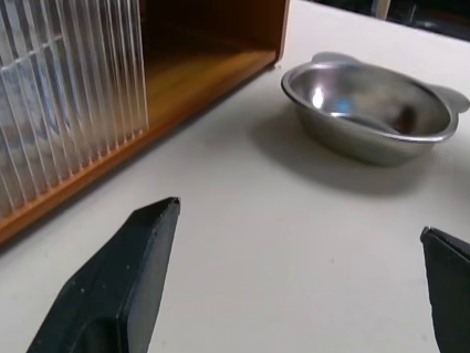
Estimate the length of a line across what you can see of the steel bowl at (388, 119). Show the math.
Actual size ~ 13.5 cm
Endpoints: (282, 85), (448, 138)
Size in pixels = sqrt((448 - 282)**2 + (138 - 85)**2) = 174 px
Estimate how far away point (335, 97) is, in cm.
40.9
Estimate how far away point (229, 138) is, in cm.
36.2
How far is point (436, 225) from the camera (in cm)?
30.7
